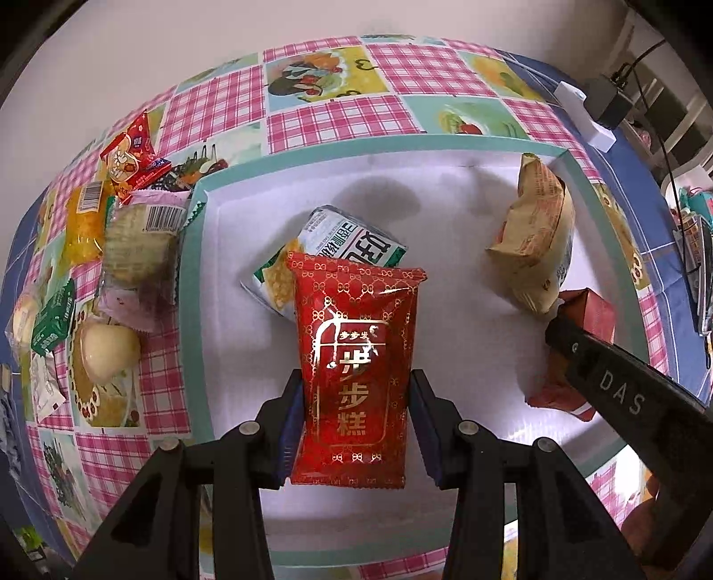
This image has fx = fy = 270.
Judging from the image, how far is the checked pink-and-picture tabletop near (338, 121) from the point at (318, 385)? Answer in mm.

204

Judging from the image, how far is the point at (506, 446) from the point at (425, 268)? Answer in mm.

108

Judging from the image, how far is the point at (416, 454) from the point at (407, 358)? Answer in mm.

60

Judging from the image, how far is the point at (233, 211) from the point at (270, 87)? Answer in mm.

164

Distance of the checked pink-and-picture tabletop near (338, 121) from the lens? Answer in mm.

191

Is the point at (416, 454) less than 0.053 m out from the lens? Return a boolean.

false

